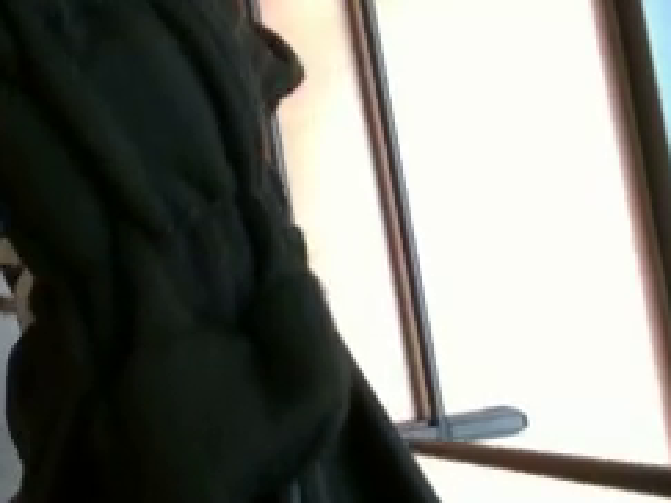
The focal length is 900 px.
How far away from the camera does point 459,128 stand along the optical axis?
135.6 cm

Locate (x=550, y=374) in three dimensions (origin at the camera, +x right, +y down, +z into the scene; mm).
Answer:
(294, 175, 1337)

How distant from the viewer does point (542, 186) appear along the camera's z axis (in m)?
1.374

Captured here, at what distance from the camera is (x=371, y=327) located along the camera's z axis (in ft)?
4.194

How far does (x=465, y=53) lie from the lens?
53.98 inches

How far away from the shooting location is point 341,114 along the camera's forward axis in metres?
1.317

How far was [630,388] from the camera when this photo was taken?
4.471 feet

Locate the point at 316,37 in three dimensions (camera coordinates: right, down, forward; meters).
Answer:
(-0.034, -0.303, 1.327)

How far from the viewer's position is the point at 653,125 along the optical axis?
140.0 cm

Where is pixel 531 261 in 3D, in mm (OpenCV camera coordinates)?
(267, 17, 1354)

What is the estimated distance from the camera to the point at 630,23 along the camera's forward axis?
1.418 m

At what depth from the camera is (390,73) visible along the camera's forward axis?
1.346 meters
